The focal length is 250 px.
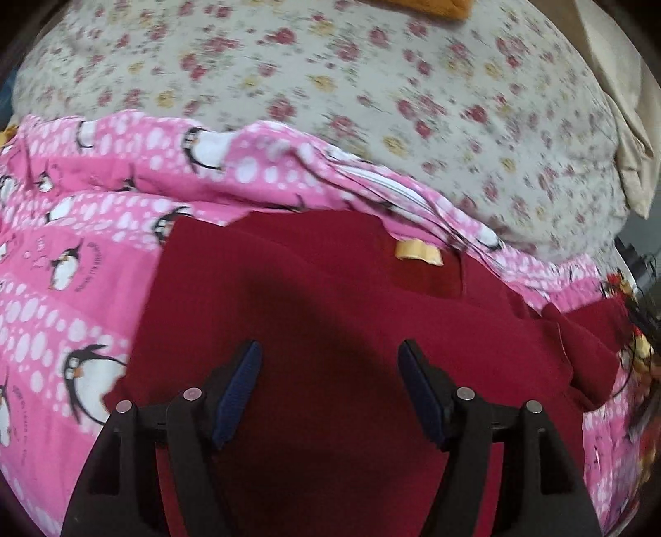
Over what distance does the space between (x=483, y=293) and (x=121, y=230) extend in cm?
35.0

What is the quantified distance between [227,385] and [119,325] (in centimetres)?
10.3

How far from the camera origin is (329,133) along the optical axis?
8.52 inches

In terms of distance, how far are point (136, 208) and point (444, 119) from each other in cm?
34.4

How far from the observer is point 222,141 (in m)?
0.176

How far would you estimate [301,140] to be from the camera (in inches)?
7.78

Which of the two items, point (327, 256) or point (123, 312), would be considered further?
point (327, 256)

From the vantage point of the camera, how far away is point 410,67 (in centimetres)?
21.7

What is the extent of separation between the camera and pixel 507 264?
0.895 ft

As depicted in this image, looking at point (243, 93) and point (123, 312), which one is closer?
point (123, 312)

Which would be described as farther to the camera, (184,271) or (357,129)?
(357,129)

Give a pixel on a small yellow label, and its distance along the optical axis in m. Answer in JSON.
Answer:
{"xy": [417, 251], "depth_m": 0.230}

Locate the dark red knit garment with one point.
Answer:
[313, 330]

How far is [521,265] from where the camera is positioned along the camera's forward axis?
291mm

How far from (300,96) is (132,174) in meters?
0.192

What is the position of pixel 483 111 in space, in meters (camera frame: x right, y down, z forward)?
(0.201, -0.219, 0.237)

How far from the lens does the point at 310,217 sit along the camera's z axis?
21.5 centimetres

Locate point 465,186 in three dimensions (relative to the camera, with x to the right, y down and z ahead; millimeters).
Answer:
(155, -105, 250)

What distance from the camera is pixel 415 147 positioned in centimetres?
23.6
